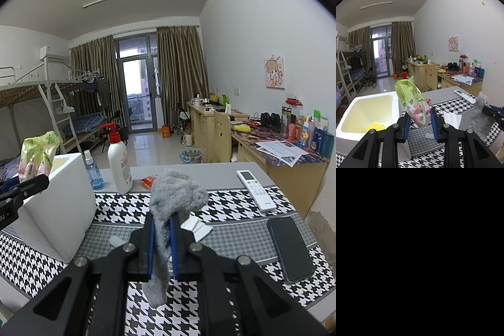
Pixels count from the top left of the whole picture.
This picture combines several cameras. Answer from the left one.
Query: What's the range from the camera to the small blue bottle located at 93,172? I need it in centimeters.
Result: 45 centimeters
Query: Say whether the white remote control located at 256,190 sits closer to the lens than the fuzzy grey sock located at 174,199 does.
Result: no
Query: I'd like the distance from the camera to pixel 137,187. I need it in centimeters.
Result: 47 centimeters
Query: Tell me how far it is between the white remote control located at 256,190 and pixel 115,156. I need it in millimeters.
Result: 379 millimeters
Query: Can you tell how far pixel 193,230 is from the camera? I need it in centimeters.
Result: 30 centimeters
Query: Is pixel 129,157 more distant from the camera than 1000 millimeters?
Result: yes
